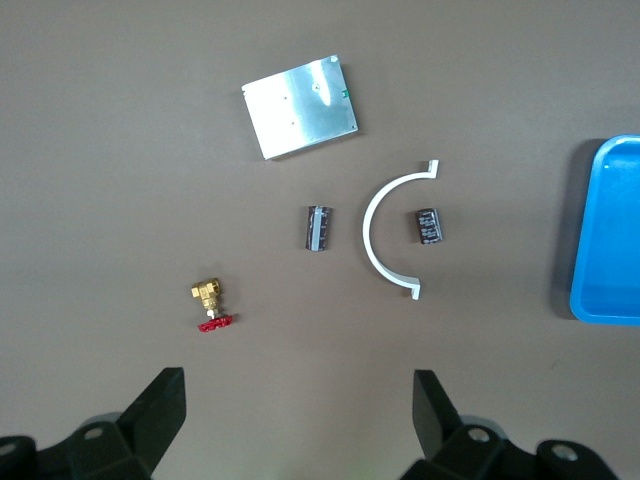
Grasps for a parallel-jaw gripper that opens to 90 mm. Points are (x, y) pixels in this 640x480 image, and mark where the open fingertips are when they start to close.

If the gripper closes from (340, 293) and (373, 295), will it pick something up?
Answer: No

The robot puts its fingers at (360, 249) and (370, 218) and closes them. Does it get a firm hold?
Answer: No

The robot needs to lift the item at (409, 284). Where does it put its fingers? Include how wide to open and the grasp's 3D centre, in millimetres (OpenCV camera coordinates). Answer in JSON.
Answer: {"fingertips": [[355, 223], [375, 225]], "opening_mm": 29, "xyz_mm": [62, -29, 563]}

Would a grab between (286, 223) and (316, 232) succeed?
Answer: No

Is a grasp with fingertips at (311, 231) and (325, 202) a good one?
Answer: No

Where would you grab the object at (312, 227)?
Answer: [[301, 225], [333, 228]]

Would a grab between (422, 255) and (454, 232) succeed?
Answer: No

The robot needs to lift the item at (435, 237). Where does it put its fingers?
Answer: [[409, 229], [443, 220]]

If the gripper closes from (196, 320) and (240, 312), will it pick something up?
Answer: Yes

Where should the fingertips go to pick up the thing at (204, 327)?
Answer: [[200, 304], [226, 299]]

